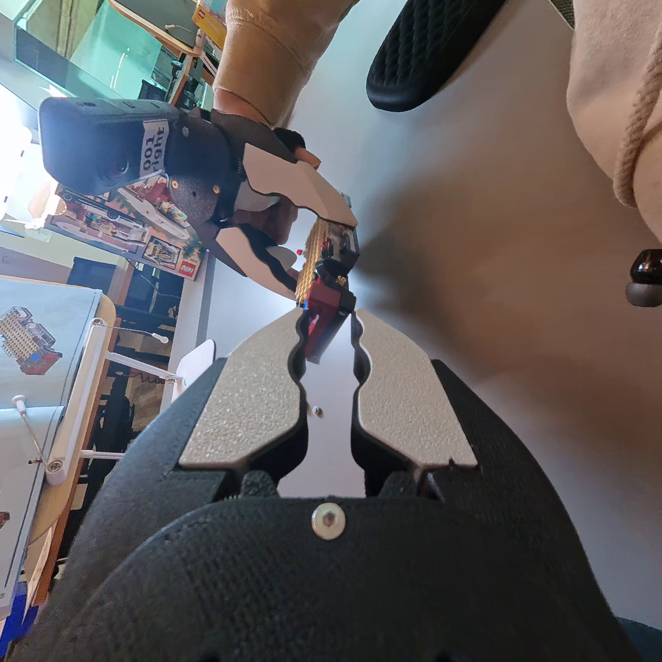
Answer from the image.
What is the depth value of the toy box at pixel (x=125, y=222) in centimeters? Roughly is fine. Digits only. 56
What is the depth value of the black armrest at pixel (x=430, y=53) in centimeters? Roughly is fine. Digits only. 25
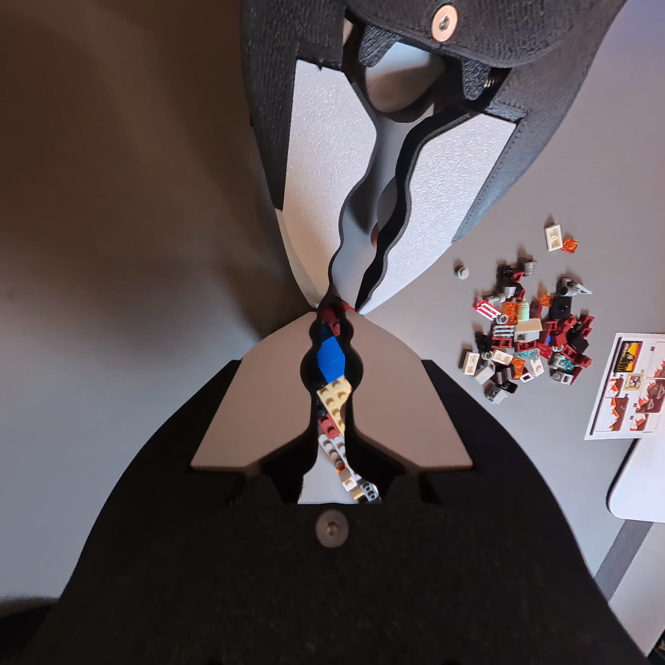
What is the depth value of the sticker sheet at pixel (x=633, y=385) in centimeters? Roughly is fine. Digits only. 24
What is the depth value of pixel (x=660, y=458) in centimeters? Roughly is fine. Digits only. 27
